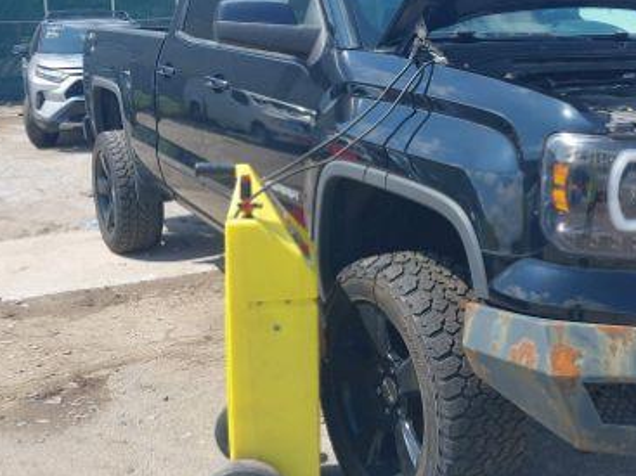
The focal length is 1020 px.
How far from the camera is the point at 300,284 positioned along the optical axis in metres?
3.04

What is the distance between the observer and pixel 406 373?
3.03 meters

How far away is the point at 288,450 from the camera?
3181mm

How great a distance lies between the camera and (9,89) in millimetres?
18638

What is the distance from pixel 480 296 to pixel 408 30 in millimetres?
1080

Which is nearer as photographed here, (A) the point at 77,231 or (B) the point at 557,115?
(B) the point at 557,115

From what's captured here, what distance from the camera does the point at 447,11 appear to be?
10.8 ft

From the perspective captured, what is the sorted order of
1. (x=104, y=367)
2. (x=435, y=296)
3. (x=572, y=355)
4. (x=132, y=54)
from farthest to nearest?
1. (x=132, y=54)
2. (x=104, y=367)
3. (x=435, y=296)
4. (x=572, y=355)

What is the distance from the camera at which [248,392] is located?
10.2 feet

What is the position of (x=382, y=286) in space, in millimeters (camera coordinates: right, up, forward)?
(189, -143, 2999)

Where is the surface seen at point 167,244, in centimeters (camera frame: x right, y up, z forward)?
(-103, -5, 711)

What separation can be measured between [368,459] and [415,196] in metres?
0.96

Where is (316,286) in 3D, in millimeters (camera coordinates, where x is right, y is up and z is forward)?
(-4, -145, 3074)

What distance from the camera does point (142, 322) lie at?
5442 mm

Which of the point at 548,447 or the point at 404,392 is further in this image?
the point at 548,447

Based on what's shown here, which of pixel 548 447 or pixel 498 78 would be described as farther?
pixel 548 447

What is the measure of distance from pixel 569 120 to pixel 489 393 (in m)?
0.79

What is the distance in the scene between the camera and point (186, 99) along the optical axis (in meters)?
5.00

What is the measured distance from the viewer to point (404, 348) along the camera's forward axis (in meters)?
3.14

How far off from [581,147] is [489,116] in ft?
1.11

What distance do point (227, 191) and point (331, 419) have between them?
4.72 feet

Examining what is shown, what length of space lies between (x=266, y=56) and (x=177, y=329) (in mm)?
1827

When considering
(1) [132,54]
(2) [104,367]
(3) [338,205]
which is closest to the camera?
(3) [338,205]
